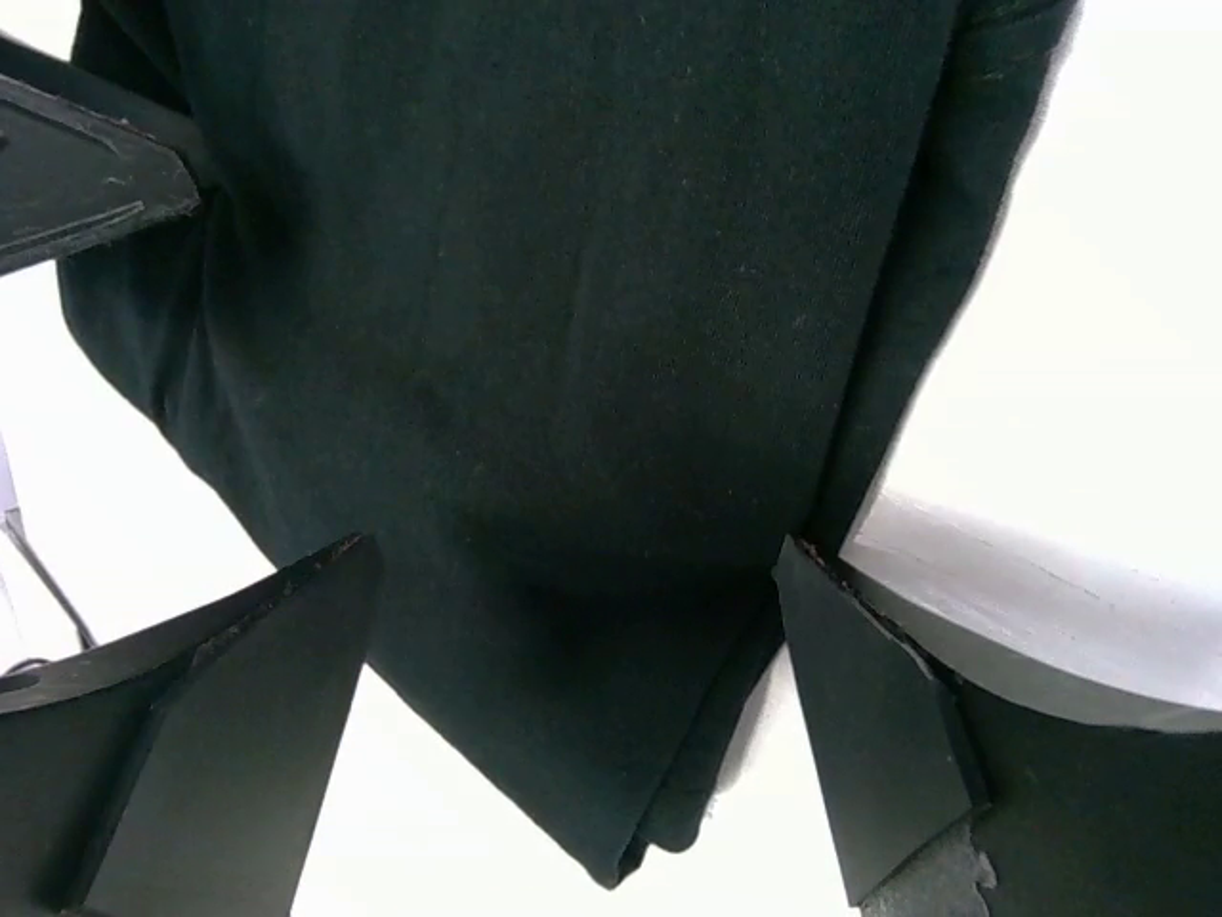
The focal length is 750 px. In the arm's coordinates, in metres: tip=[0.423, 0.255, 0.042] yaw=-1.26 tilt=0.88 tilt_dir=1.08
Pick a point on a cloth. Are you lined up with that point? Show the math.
Cloth: pixel (558, 297)
Spot straight below the gripper: (615, 537)
Offset right in the image ≈ -0.013 m
Offset up in the image ≈ 0.049 m
Image right, in the arm's axes = (cos(yaw), sin(yaw)) = (cos(-1.26), sin(-1.26)) = (0.306, -0.952)
Image up, in the arm's axes = (-sin(yaw), cos(yaw)) = (0.952, 0.306)
Move = offset right · image right + offset up · image up = -0.013 · (0.306, -0.952) + 0.049 · (0.952, 0.306) = (0.043, 0.027) m
Goal = tip + move = (0.423, 0.255) + (0.043, 0.027) = (0.466, 0.282) m
Length of the move = √(0.043² + 0.027²) = 0.051 m
Lined up (within 0.02 m)? 0.051 ≥ 0.02, so no
